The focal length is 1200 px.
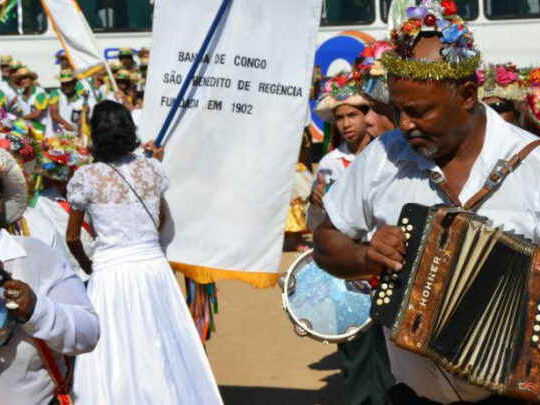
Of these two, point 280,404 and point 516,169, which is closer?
point 516,169

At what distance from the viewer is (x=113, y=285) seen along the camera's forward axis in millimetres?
6883

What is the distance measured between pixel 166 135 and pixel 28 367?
3380 mm

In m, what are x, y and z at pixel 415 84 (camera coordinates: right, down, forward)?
(0.44, -0.36, 3.66)

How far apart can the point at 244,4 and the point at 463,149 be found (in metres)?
3.24

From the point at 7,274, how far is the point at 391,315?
3.68 ft

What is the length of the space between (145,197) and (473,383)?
11.9ft

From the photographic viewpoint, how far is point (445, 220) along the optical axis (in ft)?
11.5

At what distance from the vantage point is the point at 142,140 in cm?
710

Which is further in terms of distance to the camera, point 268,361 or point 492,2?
point 492,2

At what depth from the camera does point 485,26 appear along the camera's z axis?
17.3 m

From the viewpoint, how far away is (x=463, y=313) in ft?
11.6

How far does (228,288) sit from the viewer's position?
11.6 m

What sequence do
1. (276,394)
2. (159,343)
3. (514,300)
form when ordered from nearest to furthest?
(514,300), (159,343), (276,394)

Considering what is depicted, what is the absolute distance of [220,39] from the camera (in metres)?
6.82

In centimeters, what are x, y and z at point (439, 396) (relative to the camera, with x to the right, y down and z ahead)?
(53, 61, 380)

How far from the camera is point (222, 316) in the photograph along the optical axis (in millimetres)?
10345

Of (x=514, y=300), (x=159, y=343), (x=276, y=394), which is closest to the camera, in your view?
(x=514, y=300)

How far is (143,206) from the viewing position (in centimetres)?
686

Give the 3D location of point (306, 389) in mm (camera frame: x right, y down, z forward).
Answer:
(246, 1261, 8102)

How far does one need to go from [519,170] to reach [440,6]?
60cm

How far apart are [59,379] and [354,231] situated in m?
1.07

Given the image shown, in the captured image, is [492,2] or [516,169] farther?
[492,2]
